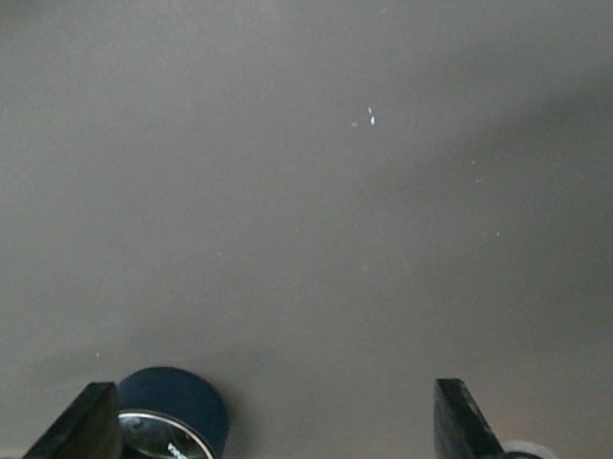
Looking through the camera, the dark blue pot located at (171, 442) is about 61.8cm away.
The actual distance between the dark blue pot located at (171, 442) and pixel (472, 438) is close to 56.8cm.
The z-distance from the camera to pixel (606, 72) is 50.3cm.
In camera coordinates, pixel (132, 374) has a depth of 69.1cm.
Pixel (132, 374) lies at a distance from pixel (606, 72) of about 63.3cm.
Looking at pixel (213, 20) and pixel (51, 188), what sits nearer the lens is pixel (213, 20).
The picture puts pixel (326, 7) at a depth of 50.0cm.
